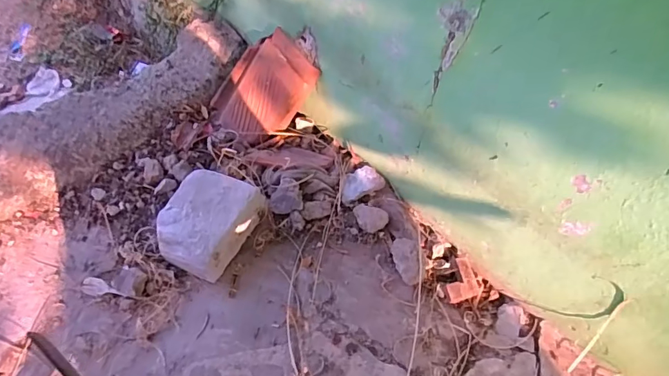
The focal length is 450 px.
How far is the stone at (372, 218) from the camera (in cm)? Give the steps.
Edge pixels: (354, 215), (388, 215)
True size ≈ 8.5 cm
Size in pixels = 388 - 354 = 34 px
Distance = focal length · true size / size in pixels = 450 · 8.5 / 34 = 112.5 cm
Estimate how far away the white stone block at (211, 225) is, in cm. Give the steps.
Edge pixels: (237, 179), (175, 265)
True size ≈ 24.8 cm
Size in pixels = √((237 - 175)² + (265 - 179)²) = 106 px
Distance = focal length · true size / size in pixels = 450 · 24.8 / 106 = 105.3 cm
